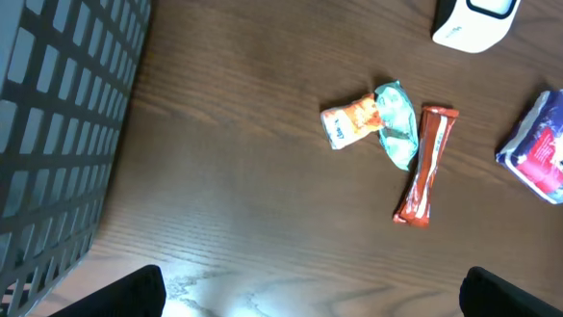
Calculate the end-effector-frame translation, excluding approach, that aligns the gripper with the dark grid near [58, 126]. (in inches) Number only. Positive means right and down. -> [-6, 0]
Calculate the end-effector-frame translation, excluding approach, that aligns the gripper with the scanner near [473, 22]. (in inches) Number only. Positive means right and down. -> [8, -3]
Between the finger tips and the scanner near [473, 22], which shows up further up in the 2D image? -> the scanner near [473, 22]
